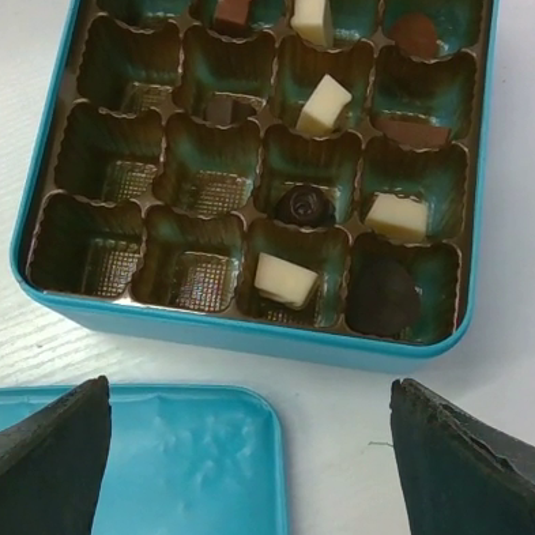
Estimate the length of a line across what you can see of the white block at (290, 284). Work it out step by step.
True size ≈ 2.5 cm
Endpoints: (257, 271), (311, 293)
Size in pixels = sqrt((311 - 257)^2 + (293 - 271)^2) = 58 px
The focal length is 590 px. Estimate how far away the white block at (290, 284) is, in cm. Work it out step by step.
Depth = focal length * true size / size in pixels = 590 * 2.5 / 58 = 25.4 cm
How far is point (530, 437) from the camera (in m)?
0.262
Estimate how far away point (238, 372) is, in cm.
27.7
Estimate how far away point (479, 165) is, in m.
0.230
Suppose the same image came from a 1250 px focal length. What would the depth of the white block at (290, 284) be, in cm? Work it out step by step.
Depth = focal length * true size / size in pixels = 1250 * 2.5 / 58 = 53.9 cm
